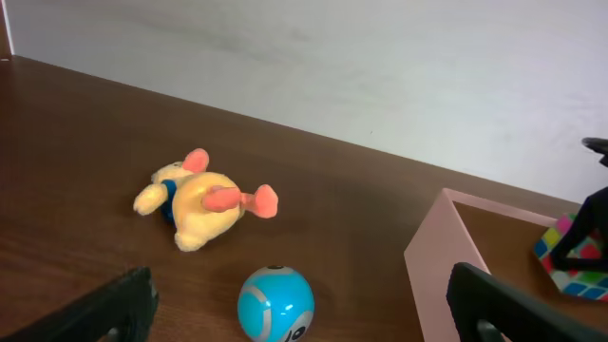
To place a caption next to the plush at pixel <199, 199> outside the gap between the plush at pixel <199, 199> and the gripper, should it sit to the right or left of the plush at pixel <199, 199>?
left
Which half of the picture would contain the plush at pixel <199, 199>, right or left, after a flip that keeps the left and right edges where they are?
left
